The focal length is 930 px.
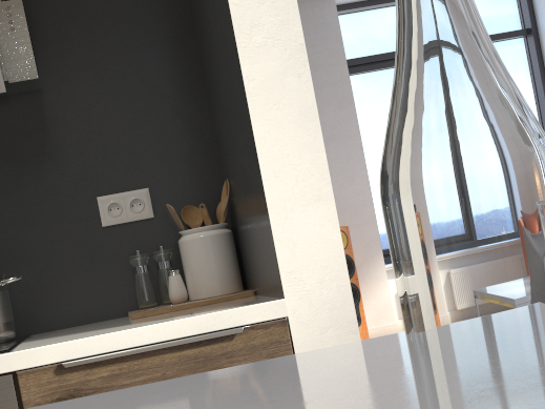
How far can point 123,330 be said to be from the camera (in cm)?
197

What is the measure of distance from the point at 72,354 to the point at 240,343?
0.36 meters

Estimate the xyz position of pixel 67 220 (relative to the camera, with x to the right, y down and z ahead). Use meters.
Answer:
(-0.57, 0.04, 2.55)

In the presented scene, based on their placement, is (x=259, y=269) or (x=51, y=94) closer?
(x=259, y=269)

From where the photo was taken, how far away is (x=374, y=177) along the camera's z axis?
877cm

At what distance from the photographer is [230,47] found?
2.14 meters

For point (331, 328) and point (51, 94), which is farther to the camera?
point (51, 94)

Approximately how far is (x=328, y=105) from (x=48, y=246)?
592cm

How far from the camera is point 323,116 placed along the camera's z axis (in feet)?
27.1

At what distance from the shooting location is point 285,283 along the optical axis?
6.68ft

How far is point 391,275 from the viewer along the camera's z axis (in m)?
8.41

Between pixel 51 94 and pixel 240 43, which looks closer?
pixel 240 43

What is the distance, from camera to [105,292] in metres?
2.55

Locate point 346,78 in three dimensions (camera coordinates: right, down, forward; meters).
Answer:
(0.63, -1.09, 8.31)

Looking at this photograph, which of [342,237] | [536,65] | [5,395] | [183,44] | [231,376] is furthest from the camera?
[536,65]

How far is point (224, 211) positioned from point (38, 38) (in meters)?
0.71

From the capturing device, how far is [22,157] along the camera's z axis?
254cm

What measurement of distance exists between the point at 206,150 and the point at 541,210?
2324 millimetres

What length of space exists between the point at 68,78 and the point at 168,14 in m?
0.33

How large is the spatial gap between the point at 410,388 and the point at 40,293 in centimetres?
199

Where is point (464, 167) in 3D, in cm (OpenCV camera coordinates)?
(7, -1, 33)

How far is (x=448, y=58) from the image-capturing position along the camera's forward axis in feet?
1.12

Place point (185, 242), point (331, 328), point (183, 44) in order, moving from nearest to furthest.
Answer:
point (331, 328)
point (185, 242)
point (183, 44)
